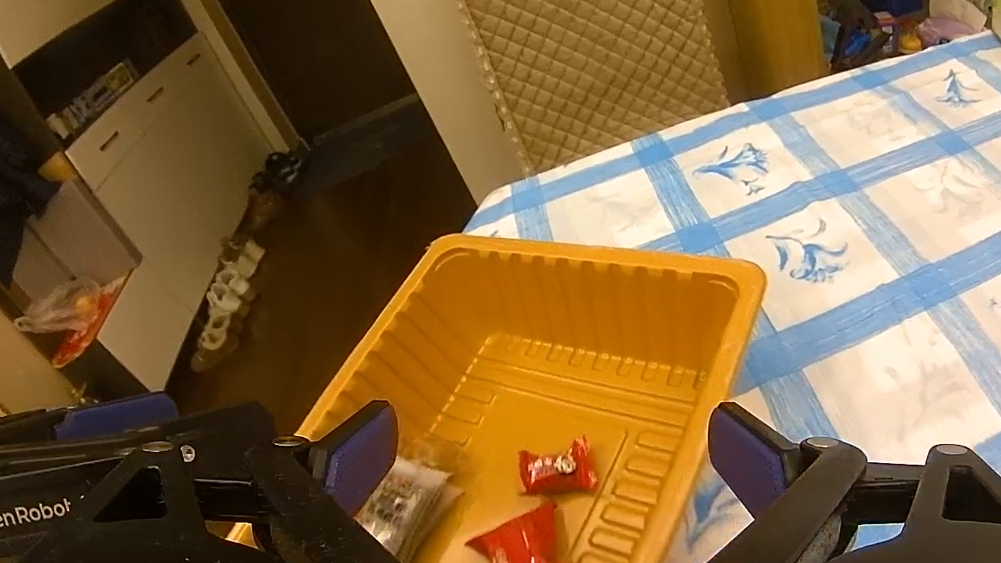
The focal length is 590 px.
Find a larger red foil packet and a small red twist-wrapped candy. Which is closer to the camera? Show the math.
Larger red foil packet: pixel (520, 539), depth ≈ 25.6 cm
Small red twist-wrapped candy: pixel (556, 464), depth ≈ 29.1 cm
Comparison: 25.6 < 29.1
Answer: larger red foil packet
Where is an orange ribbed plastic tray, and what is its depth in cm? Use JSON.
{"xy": [745, 292], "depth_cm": 27.4}
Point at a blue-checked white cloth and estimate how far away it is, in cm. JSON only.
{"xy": [951, 227], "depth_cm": 32.8}
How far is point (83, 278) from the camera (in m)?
1.637
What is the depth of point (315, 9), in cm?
254.0
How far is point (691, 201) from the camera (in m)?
0.437
